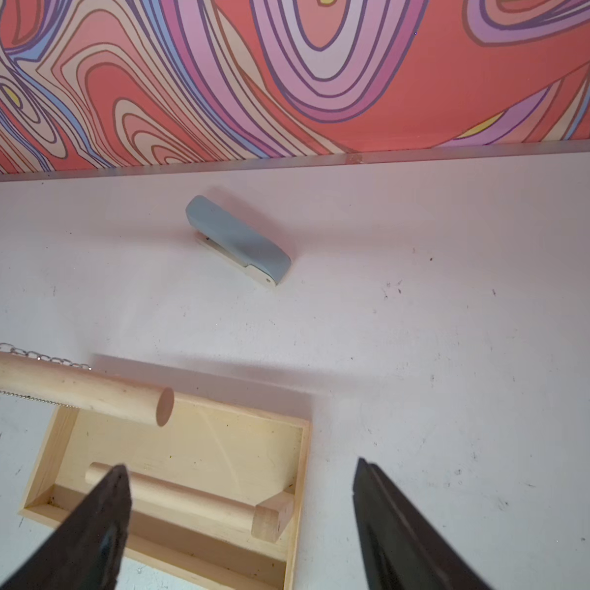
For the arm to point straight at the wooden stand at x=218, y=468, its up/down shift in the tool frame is 239 mm down.
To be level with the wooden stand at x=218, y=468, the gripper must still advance 186 mm.
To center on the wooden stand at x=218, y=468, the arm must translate left.
